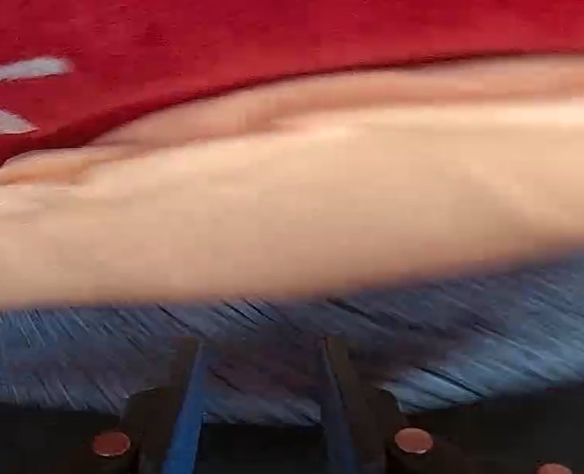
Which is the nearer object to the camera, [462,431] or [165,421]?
[165,421]

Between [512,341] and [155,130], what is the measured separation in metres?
0.13

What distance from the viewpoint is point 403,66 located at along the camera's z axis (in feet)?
0.45

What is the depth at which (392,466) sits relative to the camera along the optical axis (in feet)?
0.26

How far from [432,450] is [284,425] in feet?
0.23

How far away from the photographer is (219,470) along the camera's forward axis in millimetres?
139

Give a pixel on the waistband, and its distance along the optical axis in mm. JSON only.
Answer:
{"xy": [544, 314], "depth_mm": 138}

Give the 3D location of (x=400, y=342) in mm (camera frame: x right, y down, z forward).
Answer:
(33, 32, 142)

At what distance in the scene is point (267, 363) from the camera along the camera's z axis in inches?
5.70

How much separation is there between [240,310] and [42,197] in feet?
0.25

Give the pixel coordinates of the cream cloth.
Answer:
(349, 197)

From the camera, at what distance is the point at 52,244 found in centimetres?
15.1

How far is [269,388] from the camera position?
0.14m

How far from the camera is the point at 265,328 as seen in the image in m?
0.15

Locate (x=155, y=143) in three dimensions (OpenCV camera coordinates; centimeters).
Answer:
(-4.2, -2.9, 14.4)

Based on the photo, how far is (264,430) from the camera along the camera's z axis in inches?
5.58

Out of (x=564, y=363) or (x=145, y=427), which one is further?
(x=564, y=363)

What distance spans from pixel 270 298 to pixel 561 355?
97 millimetres
